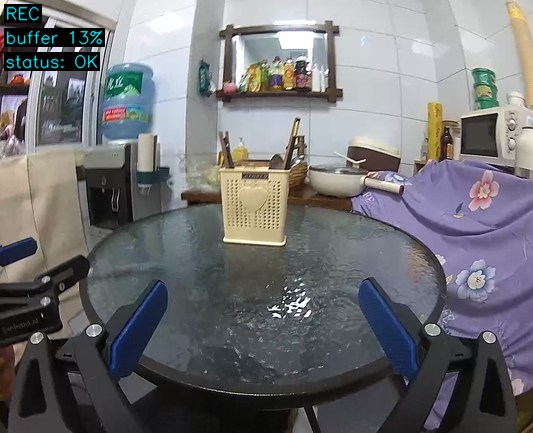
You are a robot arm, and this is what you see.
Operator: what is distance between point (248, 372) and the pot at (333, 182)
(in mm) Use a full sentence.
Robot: The real-world distance between point (248, 372) and the pot at (333, 182) is approximately 899 mm.
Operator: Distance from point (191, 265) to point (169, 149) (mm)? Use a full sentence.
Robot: The real-world distance between point (169, 149) and point (191, 265) is approximately 928 mm.
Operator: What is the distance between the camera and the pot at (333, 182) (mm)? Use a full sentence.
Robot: The range from the camera to the pot at (333, 182) is 982 mm.
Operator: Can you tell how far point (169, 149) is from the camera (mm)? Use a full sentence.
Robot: Along the camera's viewing axis, point (169, 149) is 1128 mm out.
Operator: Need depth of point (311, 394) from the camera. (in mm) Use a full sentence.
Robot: The camera is separated from point (311, 394) by 163 mm.
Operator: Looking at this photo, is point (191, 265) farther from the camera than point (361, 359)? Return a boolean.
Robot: true
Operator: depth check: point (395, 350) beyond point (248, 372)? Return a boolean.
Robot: false
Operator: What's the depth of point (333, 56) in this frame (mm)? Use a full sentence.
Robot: The range from the camera to point (333, 56) is 1179 mm.
